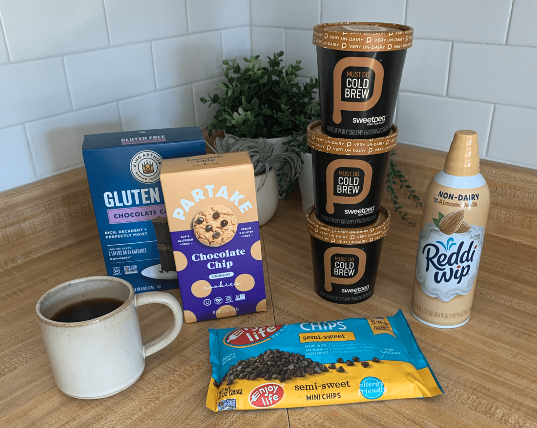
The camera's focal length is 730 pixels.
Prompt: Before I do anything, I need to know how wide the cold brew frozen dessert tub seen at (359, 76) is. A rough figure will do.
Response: ~8 cm.

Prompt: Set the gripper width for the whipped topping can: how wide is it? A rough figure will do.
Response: ~6 cm.

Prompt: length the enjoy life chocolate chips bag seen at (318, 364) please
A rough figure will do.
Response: ~20 cm.

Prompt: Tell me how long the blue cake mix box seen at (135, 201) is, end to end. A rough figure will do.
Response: ~18 cm.

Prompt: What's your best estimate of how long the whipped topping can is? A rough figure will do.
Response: ~20 cm.

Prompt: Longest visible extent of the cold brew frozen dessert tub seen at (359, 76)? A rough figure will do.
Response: ~12 cm.

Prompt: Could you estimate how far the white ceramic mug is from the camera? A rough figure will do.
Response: ~66 cm.

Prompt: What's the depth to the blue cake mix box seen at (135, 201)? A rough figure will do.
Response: ~80 cm.

